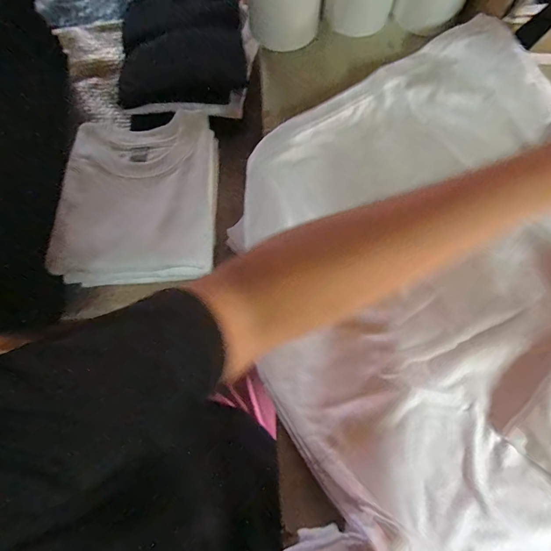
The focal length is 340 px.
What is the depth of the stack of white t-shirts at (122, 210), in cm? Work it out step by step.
Edge pixels: (179, 111), (179, 281)
True span ≈ 23.9 cm
Span in pixels = 281 − 111 = 170 px
Depth = focal length × true span / span in pixels = 340 × 23.9 / 170 = 47.8 cm
